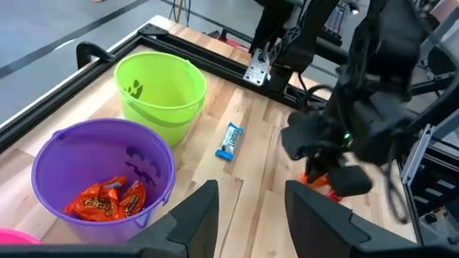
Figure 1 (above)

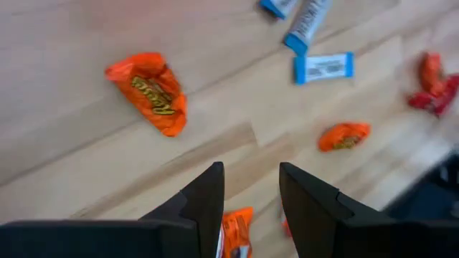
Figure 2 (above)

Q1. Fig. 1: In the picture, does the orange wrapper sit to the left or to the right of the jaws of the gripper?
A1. Left

